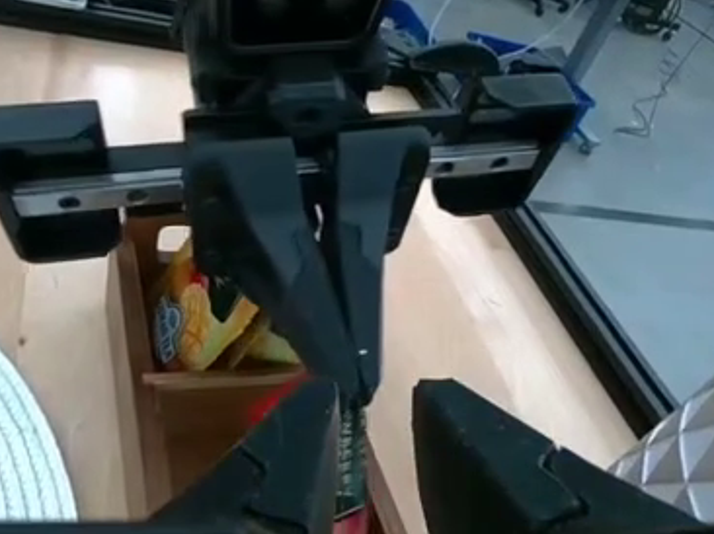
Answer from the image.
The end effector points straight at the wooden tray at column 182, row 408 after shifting six centimetres left and six centimetres down.
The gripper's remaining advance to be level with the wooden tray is ten centimetres.
